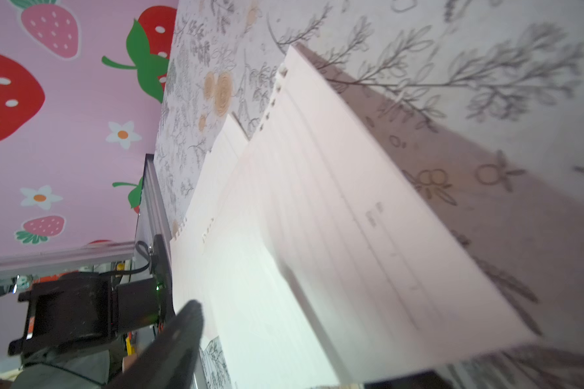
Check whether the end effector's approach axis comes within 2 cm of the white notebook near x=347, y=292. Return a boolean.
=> false
